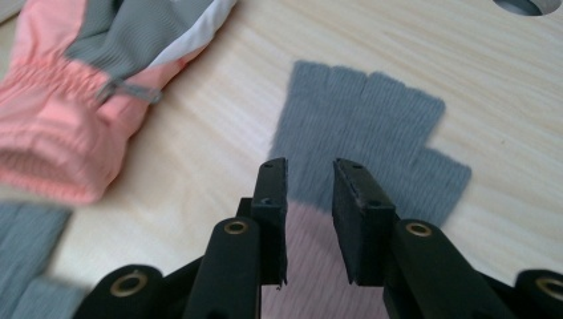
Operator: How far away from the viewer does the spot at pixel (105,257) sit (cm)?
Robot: 15.7 centimeters.
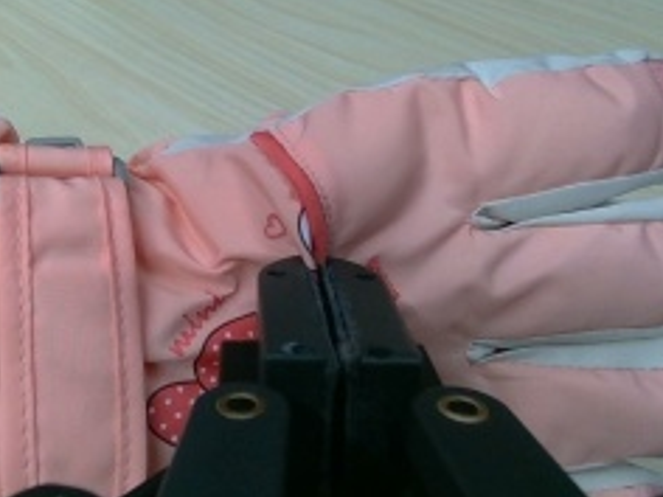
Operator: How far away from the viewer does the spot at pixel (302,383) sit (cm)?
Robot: 7.5 centimeters.
